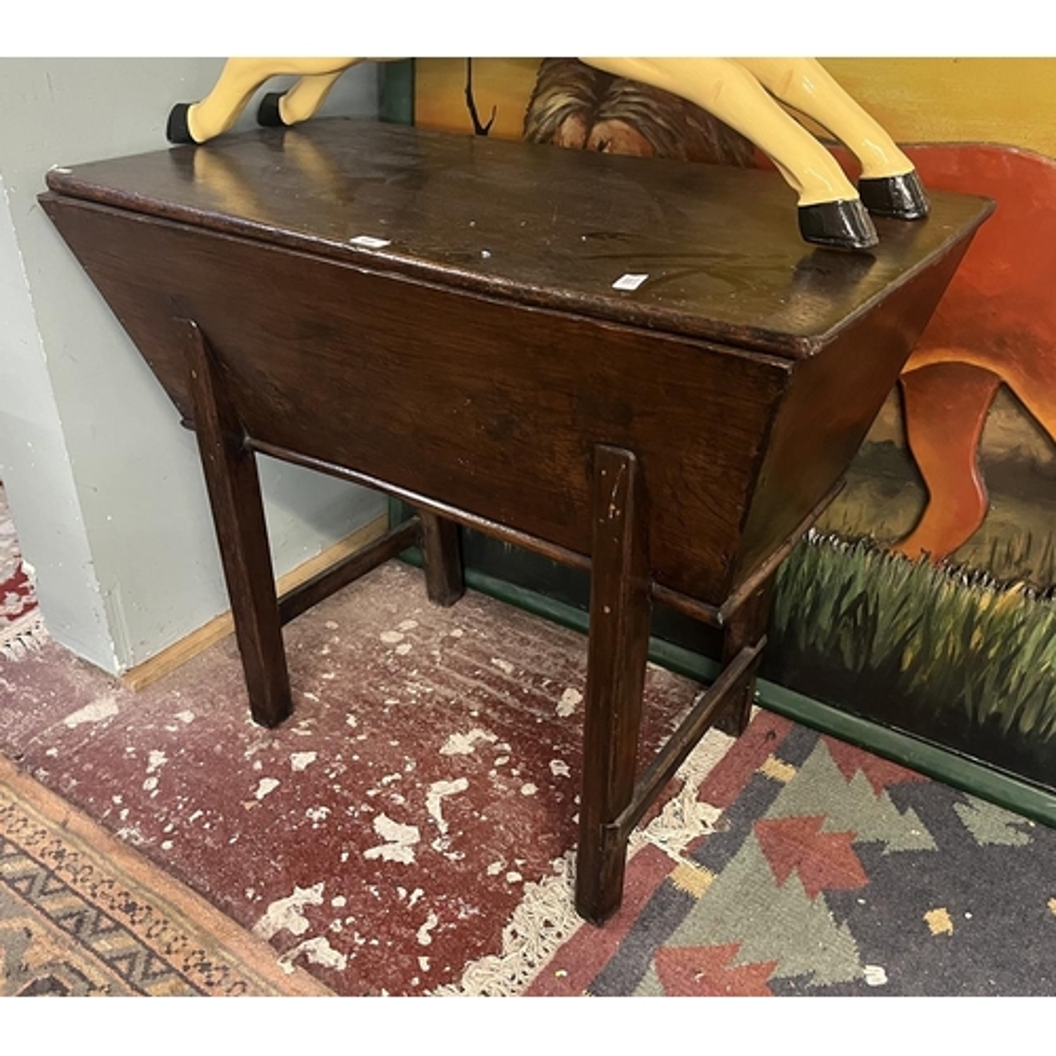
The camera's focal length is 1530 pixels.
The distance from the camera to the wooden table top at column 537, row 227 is 1.64 metres.
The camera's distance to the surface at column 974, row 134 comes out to 1.79 metres.
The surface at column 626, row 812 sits 1.81 metres from the camera.
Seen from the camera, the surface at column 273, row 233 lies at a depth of 1.63 metres.
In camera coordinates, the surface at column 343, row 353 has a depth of 1.69 metres.
